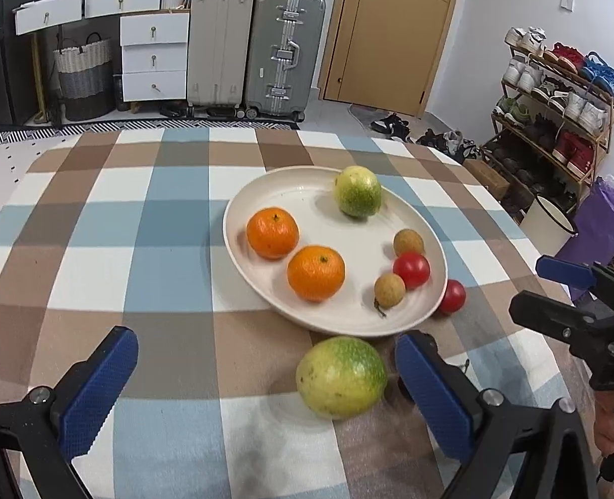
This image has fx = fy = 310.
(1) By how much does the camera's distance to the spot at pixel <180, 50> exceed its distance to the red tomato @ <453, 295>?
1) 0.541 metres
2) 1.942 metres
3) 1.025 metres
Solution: 3
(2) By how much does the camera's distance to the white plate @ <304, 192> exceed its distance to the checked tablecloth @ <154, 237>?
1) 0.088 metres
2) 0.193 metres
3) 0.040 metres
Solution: 1
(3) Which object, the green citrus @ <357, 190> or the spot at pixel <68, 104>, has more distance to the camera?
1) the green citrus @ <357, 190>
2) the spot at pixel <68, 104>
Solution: 2
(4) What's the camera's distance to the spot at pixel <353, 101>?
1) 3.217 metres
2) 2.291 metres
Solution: 2
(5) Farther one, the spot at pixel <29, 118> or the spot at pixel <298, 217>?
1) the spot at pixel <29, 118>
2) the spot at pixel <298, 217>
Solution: 1
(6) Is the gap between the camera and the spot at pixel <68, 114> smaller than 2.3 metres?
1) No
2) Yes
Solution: 2
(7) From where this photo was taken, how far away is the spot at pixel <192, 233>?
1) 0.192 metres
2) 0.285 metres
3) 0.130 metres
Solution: 2
